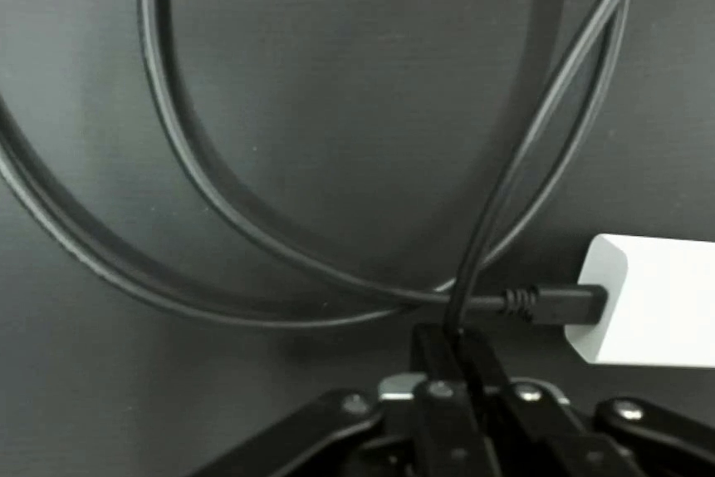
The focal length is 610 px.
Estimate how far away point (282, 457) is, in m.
0.103
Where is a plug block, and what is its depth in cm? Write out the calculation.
Location: (687, 303)
Endpoints: (699, 367), (708, 242)
Size in pixels = sqrt((708 - 699)**2 + (367 - 242)**2) = 125 px
Physical size ~ 4.0 cm
Depth = focal length * physical size / size in pixels = 610 * 4.0 / 125 = 19.5 cm
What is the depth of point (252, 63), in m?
0.166
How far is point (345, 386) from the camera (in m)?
0.206
